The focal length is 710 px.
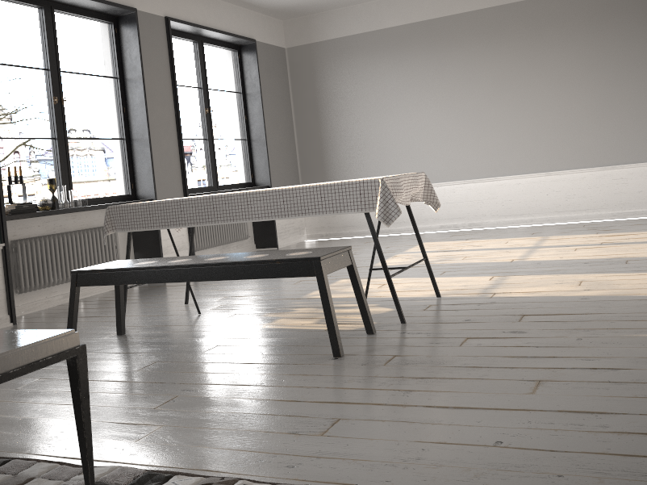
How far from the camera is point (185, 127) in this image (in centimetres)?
6005

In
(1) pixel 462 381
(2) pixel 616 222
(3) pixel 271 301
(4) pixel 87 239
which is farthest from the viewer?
(2) pixel 616 222

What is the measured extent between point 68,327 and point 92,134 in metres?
48.8

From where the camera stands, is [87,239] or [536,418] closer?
[536,418]

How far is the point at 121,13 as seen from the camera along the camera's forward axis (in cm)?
657

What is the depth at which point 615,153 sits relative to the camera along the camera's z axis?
8.01m

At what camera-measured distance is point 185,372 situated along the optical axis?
10.9 ft

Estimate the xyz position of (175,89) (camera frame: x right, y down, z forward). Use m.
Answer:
(-1.51, -1.55, 7.11)

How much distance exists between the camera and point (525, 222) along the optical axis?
8490 millimetres

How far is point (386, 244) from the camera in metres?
7.96

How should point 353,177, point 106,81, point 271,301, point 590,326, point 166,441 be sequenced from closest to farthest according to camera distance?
1. point 166,441
2. point 590,326
3. point 271,301
4. point 106,81
5. point 353,177

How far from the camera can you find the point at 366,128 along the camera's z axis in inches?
361

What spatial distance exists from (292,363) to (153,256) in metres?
3.85

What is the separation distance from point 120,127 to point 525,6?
4840 millimetres

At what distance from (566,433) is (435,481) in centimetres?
48

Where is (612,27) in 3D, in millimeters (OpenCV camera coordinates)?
(3223, -2386, 7830)

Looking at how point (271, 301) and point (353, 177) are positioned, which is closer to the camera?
point (271, 301)

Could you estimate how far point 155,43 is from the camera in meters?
6.89

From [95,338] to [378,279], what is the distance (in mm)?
2151

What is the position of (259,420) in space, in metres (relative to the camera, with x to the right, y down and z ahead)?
(-0.22, 0.62, 2.56)

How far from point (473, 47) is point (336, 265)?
584cm

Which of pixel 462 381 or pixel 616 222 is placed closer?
pixel 462 381

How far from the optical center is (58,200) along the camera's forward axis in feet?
19.1
